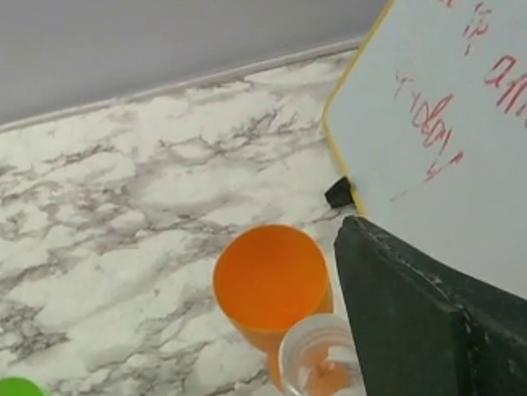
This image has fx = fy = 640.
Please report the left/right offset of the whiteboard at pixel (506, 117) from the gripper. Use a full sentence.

The left/right gap between the gripper fingers and the whiteboard at pixel (506, 117) measures 0.248 m to the right.

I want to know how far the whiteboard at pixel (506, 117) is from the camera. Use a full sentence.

From where the picture was taken, the whiteboard at pixel (506, 117) is about 0.459 m away.

